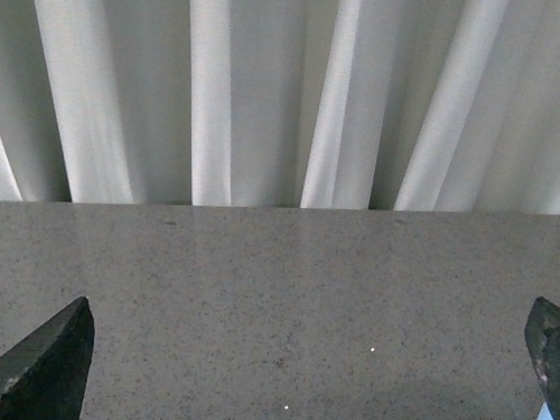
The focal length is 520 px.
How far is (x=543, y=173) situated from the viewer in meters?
0.67

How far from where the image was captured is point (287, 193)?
2.238 feet

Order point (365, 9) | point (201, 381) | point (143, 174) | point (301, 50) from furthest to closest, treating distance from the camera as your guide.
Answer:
point (143, 174), point (301, 50), point (365, 9), point (201, 381)

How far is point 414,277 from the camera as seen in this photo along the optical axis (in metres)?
0.56

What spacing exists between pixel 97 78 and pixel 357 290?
353 mm

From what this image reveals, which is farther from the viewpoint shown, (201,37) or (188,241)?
(188,241)

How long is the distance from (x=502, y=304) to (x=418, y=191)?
0.18 metres

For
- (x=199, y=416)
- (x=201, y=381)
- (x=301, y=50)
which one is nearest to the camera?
(x=199, y=416)

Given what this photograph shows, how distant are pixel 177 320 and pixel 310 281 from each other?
144 millimetres

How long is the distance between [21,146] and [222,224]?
0.26m

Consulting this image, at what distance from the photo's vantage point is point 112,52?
0.54 metres

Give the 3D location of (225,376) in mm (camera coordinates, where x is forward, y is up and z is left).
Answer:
(433, -139, 45)

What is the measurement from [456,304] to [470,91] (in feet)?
0.73

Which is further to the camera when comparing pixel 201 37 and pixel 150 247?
pixel 150 247

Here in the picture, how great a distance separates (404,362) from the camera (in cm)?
45.8

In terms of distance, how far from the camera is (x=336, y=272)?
1.836ft

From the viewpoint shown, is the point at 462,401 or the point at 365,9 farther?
the point at 365,9

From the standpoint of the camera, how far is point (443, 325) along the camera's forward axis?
500mm

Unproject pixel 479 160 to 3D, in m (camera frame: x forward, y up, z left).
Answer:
(0.634, 0.059, -0.240)

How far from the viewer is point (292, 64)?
581mm

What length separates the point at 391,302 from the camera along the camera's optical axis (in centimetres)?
52.4

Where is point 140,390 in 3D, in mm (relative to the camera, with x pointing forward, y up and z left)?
(415, -147, 113)

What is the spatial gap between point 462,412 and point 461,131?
31.9cm
